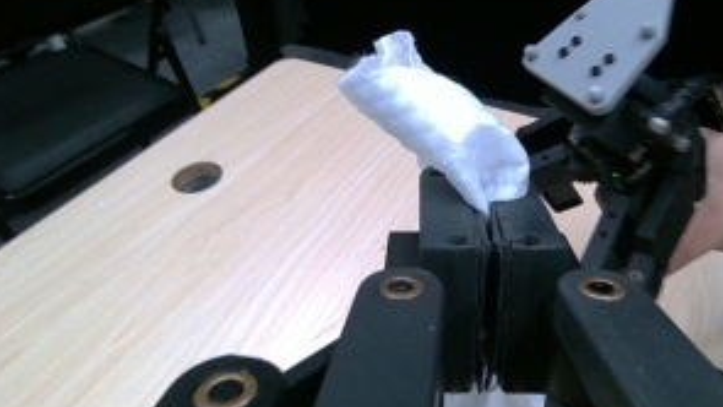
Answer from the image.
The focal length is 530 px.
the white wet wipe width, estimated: 16 millimeters
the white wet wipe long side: 42 millimeters
